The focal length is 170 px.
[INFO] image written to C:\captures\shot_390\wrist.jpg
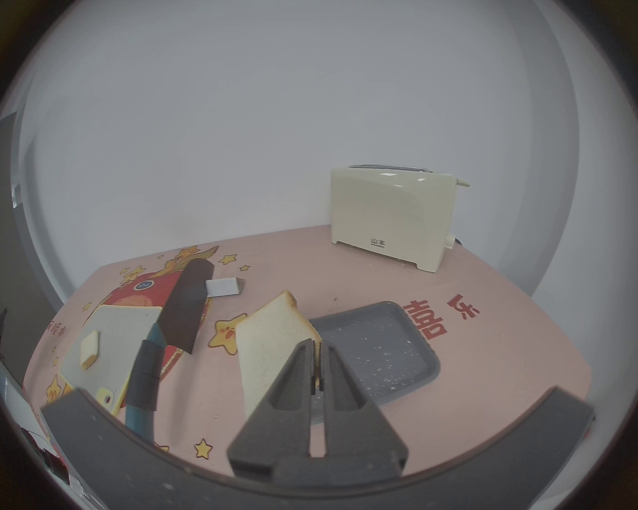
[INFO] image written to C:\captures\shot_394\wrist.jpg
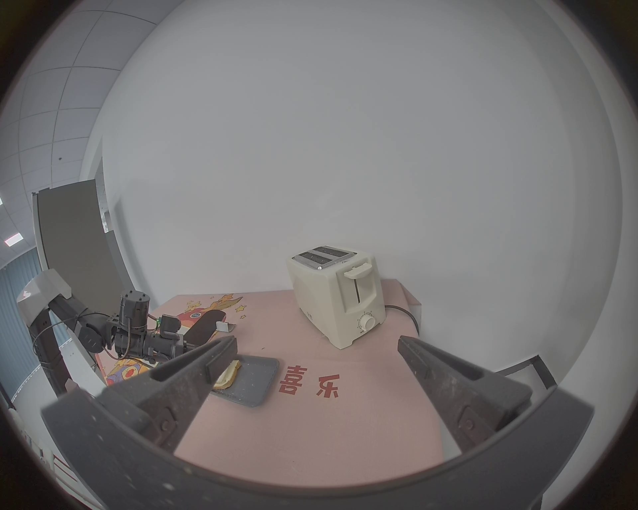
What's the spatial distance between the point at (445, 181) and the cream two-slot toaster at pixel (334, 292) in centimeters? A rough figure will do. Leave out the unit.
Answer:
42
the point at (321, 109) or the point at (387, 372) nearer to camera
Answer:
point at (387, 372)
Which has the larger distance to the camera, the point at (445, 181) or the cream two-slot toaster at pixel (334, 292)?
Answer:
point at (445, 181)
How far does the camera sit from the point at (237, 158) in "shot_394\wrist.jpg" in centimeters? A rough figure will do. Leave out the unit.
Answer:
51
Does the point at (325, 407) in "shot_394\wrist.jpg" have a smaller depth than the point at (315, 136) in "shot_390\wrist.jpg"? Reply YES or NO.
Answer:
YES.
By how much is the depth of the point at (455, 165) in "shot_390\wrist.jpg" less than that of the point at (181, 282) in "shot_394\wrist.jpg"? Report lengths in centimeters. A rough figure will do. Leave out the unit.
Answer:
34
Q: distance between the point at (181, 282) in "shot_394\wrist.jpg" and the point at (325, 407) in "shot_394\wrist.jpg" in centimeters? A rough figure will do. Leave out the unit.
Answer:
97
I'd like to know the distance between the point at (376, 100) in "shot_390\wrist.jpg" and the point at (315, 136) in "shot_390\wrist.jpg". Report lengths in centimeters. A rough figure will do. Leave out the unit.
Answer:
18
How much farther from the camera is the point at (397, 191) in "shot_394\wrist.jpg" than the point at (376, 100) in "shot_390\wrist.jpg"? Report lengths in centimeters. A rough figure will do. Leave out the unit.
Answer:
12
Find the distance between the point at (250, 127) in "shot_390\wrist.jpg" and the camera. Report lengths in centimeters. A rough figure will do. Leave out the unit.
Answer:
30
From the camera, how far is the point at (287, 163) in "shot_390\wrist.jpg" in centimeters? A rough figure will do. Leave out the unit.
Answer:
36
